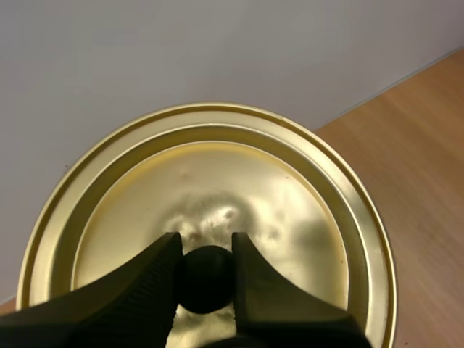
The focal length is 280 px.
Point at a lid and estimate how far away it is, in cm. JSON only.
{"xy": [210, 170], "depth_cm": 14.8}
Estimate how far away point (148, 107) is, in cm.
23.1
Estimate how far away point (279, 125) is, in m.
0.142
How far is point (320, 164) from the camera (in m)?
0.139
